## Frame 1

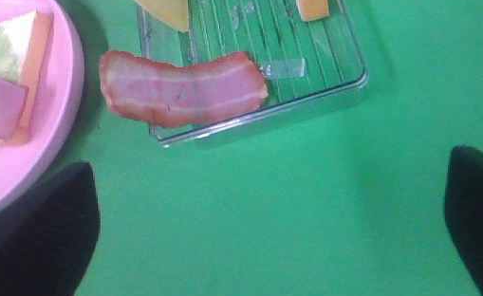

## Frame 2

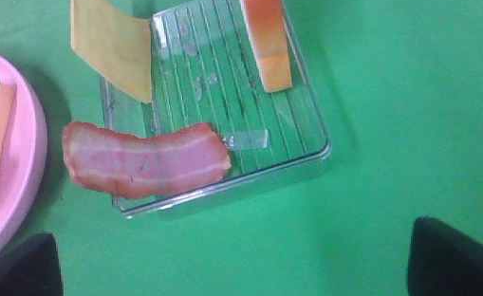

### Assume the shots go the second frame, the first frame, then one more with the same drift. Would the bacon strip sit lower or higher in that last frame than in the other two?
higher

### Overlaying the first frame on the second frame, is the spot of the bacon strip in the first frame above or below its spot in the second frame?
above

